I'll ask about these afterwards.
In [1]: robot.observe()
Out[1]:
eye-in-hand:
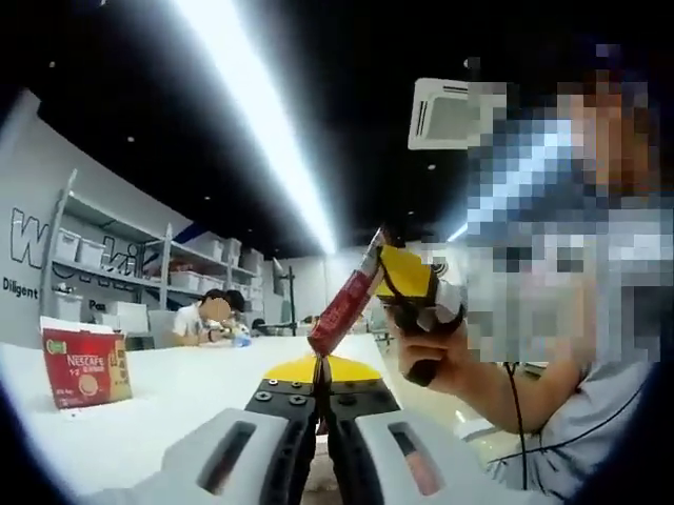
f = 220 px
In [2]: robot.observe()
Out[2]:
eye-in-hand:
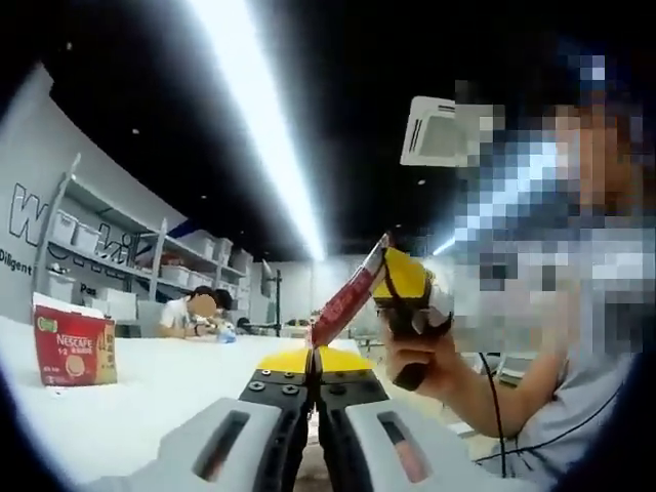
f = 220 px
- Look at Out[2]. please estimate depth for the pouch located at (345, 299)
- Somewhere near 0.14 meters.
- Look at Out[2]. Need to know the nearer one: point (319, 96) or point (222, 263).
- Point (319, 96) is closer to the camera.
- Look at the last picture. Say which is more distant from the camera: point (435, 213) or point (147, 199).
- Point (435, 213) is deeper.
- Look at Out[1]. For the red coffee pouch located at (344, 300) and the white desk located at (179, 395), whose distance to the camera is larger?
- The white desk, I'd say.
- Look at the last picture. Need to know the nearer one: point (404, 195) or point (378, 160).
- That would be point (378, 160).
